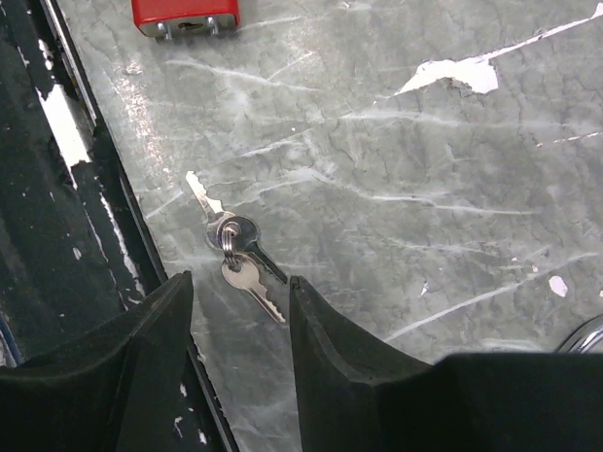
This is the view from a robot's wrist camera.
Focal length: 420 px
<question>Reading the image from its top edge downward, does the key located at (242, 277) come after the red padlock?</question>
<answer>Yes.</answer>
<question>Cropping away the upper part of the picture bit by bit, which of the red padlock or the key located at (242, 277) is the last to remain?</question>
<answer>The key.</answer>
